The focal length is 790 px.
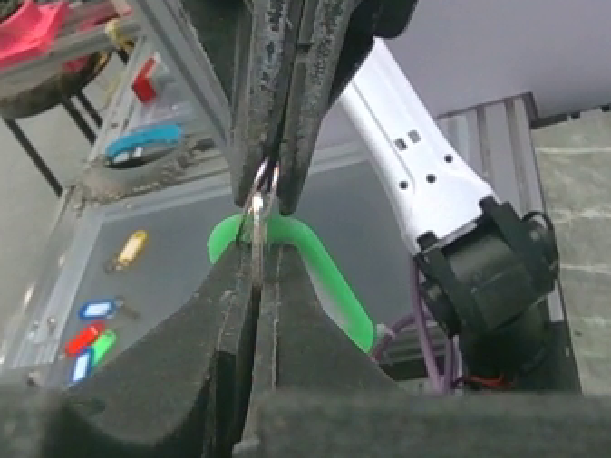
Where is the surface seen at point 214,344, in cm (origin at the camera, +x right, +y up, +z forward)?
(-1.1, -1.4, 9.4)

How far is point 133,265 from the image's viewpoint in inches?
34.36

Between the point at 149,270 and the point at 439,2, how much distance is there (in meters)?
0.411

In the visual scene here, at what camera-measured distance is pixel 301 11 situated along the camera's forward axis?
0.140 m

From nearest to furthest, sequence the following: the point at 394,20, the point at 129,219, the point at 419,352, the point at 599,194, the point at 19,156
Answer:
the point at 394,20, the point at 419,352, the point at 599,194, the point at 129,219, the point at 19,156

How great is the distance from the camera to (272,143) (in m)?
0.138

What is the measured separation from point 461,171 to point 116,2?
93.0 centimetres

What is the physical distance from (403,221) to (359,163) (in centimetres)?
32.0

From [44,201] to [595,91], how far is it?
209.3cm

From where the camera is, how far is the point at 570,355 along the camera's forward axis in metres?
0.597

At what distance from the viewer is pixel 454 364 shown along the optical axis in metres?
0.604

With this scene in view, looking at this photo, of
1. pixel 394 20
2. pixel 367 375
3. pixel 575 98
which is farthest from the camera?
pixel 575 98

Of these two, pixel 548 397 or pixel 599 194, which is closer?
pixel 548 397

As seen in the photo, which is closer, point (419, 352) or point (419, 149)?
point (419, 149)

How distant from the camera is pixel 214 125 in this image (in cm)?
82.9

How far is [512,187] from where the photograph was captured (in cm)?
72.9

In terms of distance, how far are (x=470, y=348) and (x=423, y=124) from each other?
172 mm

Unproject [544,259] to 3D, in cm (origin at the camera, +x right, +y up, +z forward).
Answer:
(15.3, -1.9, 50.8)

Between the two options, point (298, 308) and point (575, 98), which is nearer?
point (298, 308)

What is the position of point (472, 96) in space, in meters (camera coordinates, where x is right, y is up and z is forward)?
(0.170, 0.136, 0.798)

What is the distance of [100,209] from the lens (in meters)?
0.972

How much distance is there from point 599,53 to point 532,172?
141mm

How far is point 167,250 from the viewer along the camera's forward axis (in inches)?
34.07
